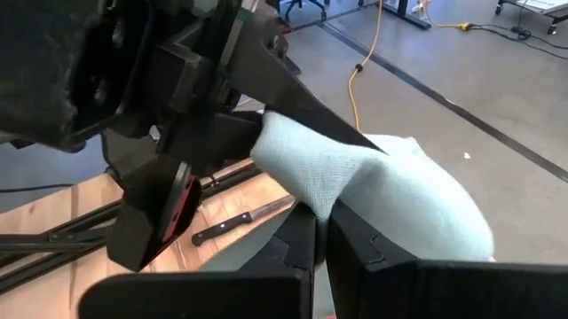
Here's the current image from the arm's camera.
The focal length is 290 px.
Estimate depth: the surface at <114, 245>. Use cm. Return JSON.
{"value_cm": 13.1}
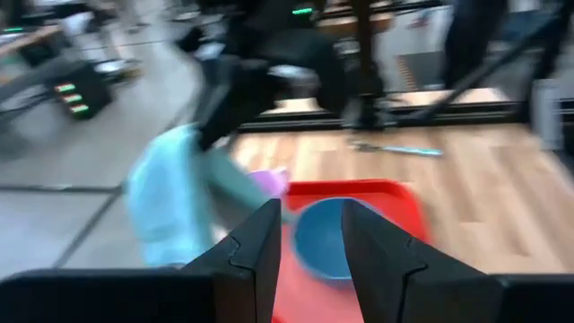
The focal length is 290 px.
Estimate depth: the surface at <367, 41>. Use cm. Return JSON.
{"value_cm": 59.4}
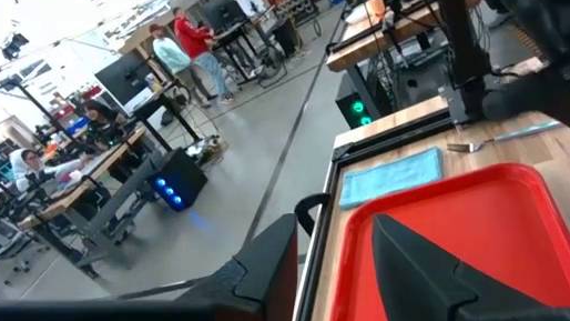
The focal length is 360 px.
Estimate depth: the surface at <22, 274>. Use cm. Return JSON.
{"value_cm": 507.0}
